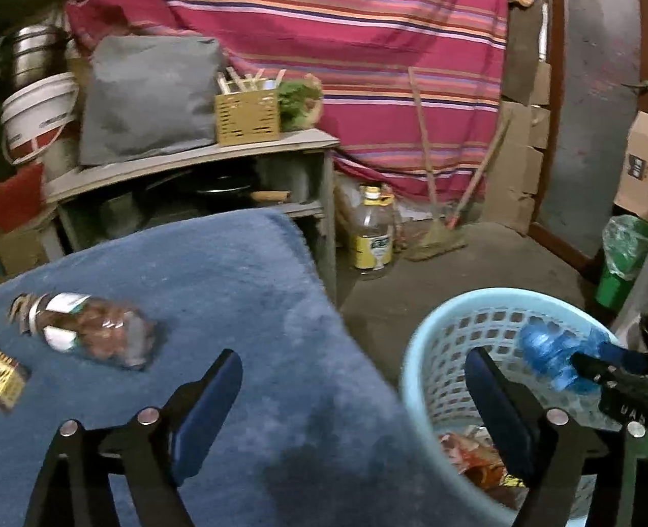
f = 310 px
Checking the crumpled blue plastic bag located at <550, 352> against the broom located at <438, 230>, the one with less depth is the crumpled blue plastic bag.
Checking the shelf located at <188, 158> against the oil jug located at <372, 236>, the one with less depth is the shelf.
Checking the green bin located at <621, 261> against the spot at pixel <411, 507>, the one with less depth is the spot at pixel <411, 507>.
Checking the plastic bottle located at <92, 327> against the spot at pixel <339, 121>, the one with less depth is the plastic bottle located at <92, 327>.
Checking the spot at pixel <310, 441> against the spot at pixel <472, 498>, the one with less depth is the spot at pixel <472, 498>.
